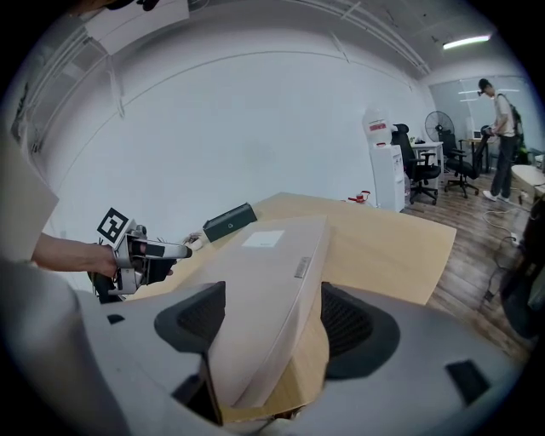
distance camera point <340, 218>
No need to be exact.
352 mm
What's the range from the camera to the box @ <273, 273>? No need to be exact.
170 mm
What's nearer the camera in this picture, point <267, 274> or point <294, 185>?
point <267, 274>
Guess how far point <226, 318> is from the lens. No need to be exact.
122 mm
